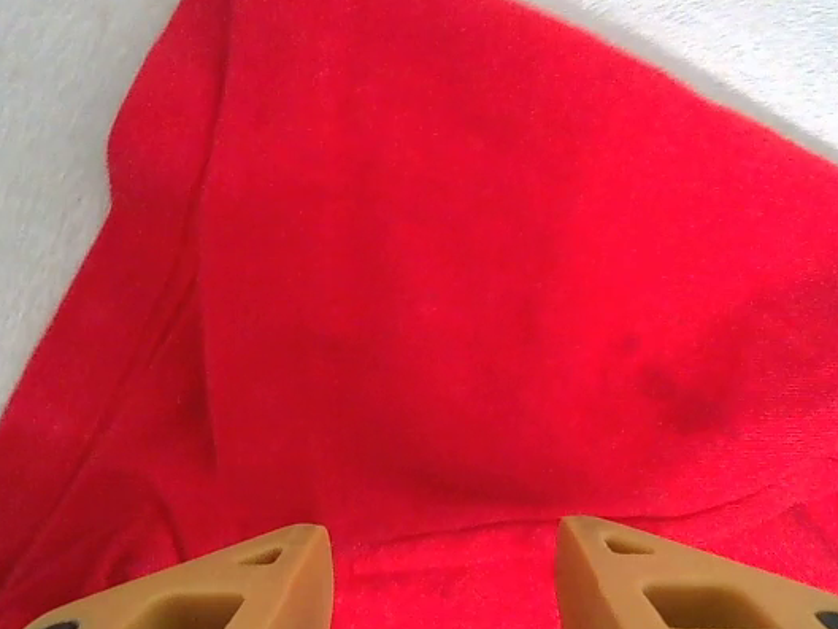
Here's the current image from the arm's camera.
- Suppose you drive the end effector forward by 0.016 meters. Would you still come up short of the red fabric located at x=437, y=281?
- yes
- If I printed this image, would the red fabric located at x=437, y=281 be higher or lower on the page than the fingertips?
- higher
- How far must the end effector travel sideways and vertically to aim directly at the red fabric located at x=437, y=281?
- left by 0.000 meters, up by 0.028 meters
